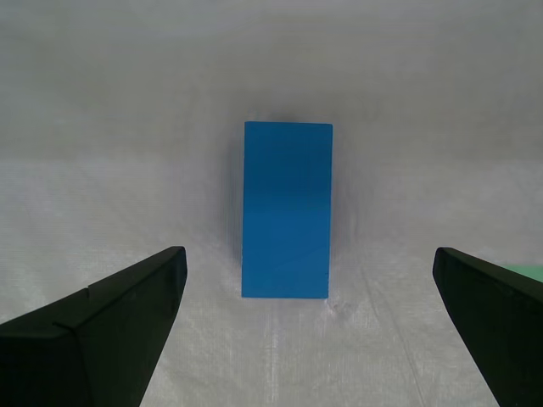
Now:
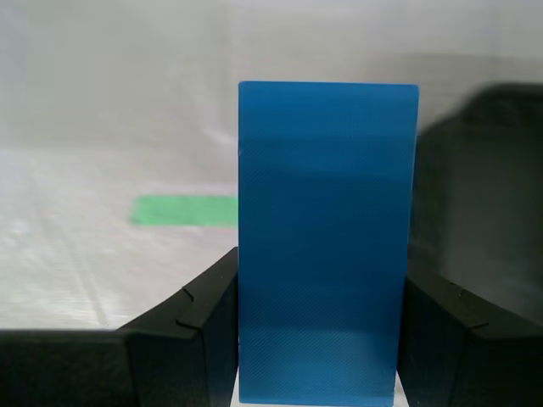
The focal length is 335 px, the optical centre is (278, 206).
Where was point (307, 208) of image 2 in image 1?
moved
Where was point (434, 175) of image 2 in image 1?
out of view
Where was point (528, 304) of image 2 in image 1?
out of view
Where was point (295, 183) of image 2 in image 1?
moved
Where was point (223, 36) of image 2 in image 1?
out of view
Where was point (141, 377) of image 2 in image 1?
on the gripper
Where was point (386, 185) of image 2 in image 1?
moved
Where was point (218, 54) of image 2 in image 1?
out of view
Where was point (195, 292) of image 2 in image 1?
on the gripper
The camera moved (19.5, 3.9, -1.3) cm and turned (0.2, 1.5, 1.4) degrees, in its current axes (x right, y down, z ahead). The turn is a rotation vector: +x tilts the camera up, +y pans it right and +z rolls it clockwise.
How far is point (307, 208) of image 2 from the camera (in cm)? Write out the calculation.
Same point in image 1: it moved, so can't triangulate
Depth: about 7.6 cm
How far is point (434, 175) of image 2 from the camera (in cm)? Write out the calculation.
Same point in image 1: out of view, so can't triangulate
Depth: about 20.6 cm
